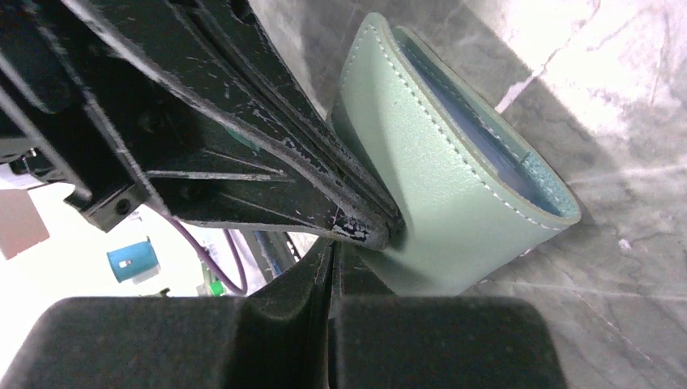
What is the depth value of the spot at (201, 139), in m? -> 0.12 m
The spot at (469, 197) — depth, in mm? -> 87 mm
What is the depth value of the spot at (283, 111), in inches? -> 4 in
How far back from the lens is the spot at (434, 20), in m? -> 0.10 m
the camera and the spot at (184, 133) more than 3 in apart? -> Yes
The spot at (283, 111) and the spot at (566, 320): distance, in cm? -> 10 cm
